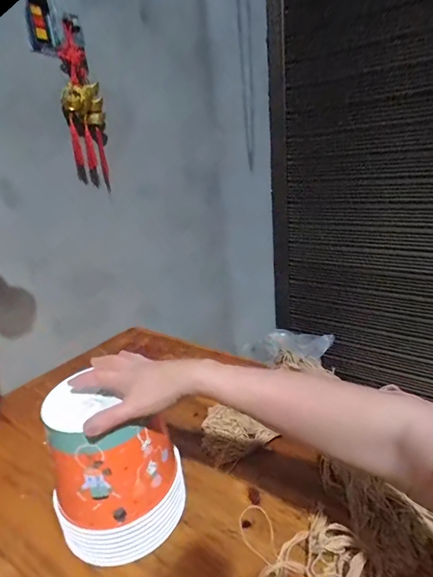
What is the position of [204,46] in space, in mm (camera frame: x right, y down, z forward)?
(-39, -817, 1222)

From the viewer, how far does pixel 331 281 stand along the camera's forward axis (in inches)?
63.35

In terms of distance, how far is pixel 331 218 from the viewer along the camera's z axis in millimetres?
1508

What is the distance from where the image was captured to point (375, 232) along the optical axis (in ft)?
4.608

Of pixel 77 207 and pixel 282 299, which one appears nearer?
pixel 77 207

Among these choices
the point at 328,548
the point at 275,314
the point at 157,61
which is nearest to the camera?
the point at 328,548

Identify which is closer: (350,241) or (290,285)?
(350,241)

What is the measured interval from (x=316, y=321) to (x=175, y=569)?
1.401 m

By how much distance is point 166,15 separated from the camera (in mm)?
1116

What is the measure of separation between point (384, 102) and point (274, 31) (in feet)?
1.790

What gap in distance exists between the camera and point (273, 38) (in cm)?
136.5

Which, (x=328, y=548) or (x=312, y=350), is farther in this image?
(x=312, y=350)

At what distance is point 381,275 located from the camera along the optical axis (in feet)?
4.706

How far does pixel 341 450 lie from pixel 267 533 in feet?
0.701

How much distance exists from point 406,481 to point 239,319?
1.309 metres

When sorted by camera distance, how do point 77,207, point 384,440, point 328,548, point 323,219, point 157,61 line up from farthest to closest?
point 323,219, point 157,61, point 77,207, point 328,548, point 384,440

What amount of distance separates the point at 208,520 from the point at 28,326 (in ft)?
1.929

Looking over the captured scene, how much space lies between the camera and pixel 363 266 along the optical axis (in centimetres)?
145.6

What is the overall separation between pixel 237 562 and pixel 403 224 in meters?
1.330

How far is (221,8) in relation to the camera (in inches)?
48.71

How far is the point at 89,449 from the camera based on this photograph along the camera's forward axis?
0.392m

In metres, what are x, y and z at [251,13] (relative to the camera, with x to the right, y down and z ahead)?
(0.127, -0.998, 1.314)

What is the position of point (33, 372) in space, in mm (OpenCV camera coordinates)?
(-424, 196, 841)
